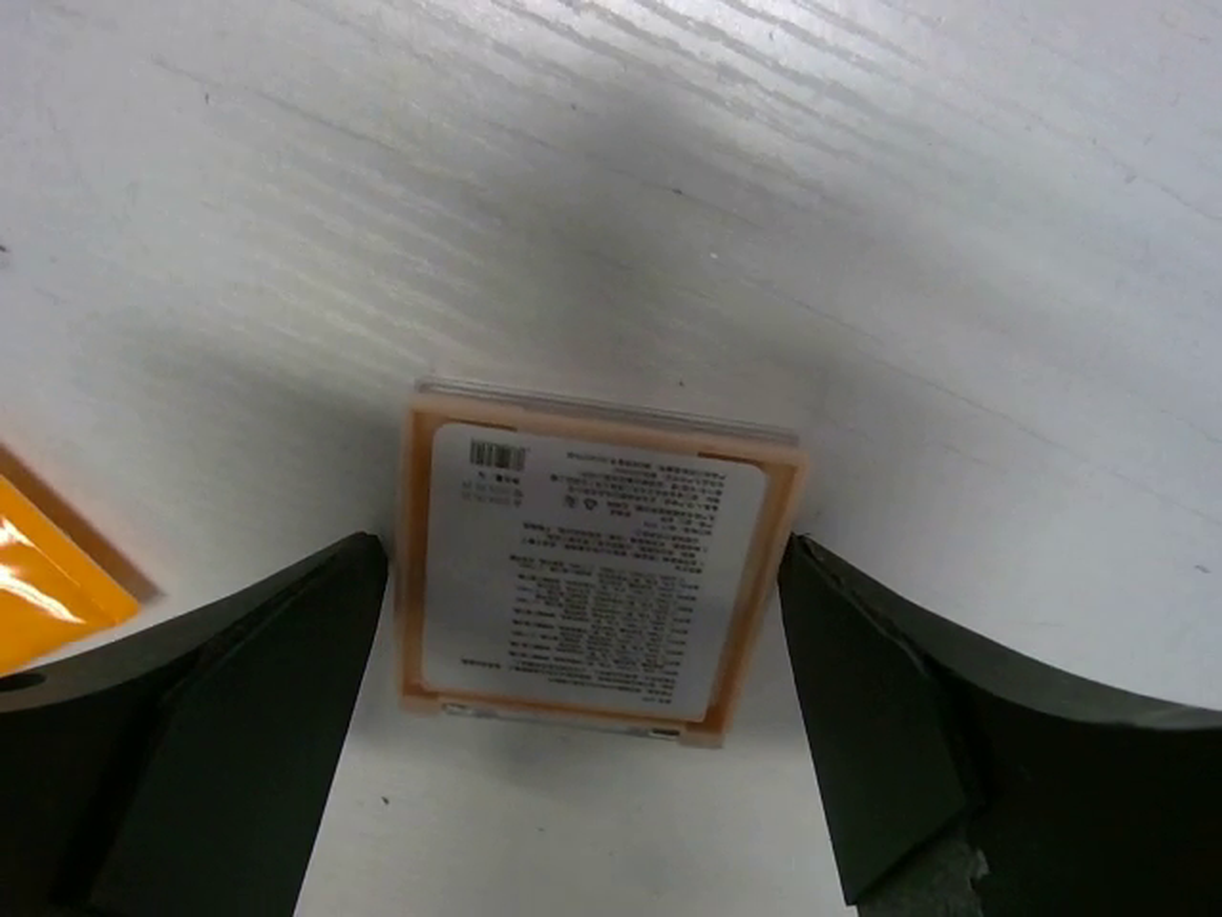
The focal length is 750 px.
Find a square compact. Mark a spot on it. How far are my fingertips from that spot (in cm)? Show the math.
Where the fingertips would meet: pixel (579, 553), depth ≈ 14.9 cm
Square compact: pixel (592, 574), depth ≈ 14.1 cm
Ahead = object depth − fingertip depth = 14.1 − 14.9 = -0.8 cm
Right of the fingertips ≈ 0.3 cm
Down from the fingertips ≈ 0.3 cm
Distance = √(ahead² + right² + down²) = √((-0.8)² + 0.3² + 0.3²) = 0.9 cm
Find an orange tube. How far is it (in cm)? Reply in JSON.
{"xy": [48, 564], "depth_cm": 14.1}
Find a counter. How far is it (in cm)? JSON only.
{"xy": [917, 230], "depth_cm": 12.3}
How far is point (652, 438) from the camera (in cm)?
13.2
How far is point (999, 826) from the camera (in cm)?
6.8
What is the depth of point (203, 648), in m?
0.09
